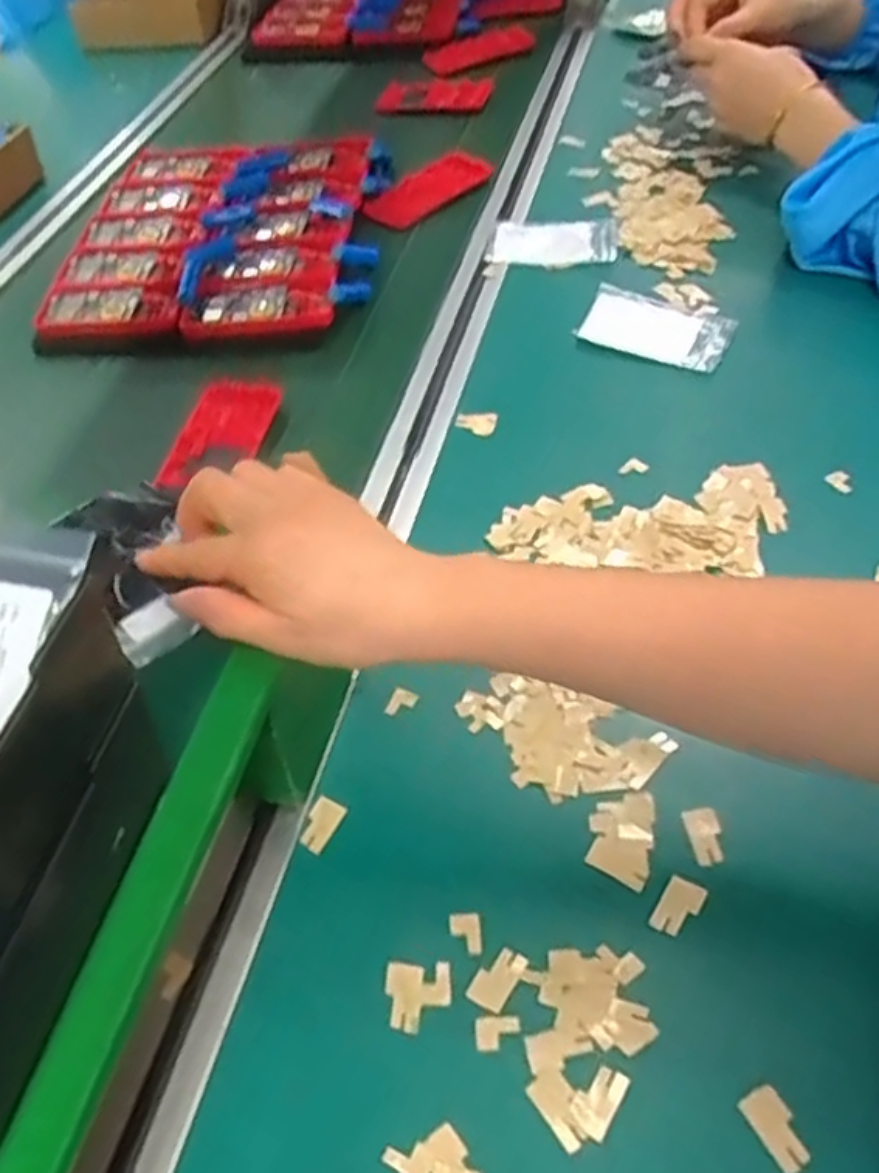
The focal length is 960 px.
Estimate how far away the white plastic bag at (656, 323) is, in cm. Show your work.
Edge pixels: (588, 312), (727, 349)
Real size ≈ 10.8 cm
Size in pixels = √((727 - 588)² + (349 - 312)²) = 144 px
Depth = focal length · real size / size in pixels = 960 · 10.8 / 144 = 72.0 cm
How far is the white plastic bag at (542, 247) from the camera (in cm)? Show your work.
Edge pixels: (488, 246), (617, 243)
Real size ≈ 11.0 cm
Size in pixels = √((617 - 488)² + (246 - 243)²) = 129 px
Depth = focal length · real size / size in pixels = 960 · 11.0 / 129 = 81.9 cm
